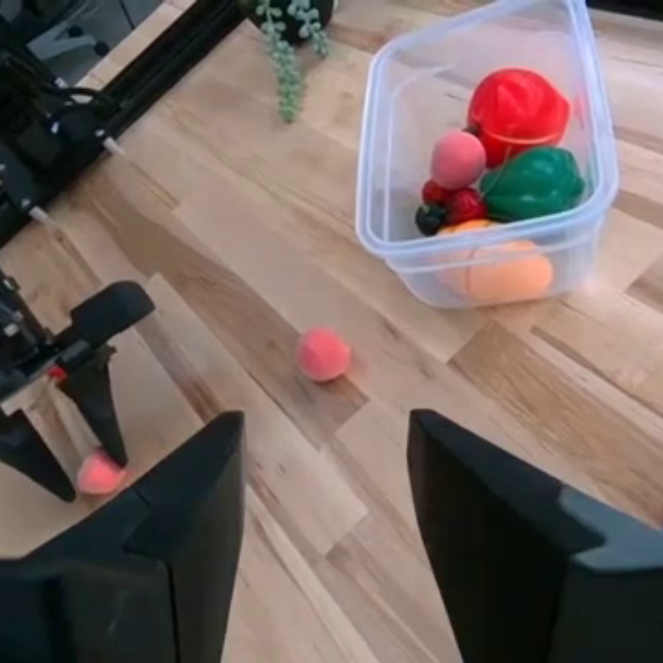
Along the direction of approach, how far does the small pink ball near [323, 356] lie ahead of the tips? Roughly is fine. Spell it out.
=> twenty-four centimetres
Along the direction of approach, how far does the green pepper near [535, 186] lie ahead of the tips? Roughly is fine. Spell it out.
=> twenty-four centimetres
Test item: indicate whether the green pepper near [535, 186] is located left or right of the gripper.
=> right
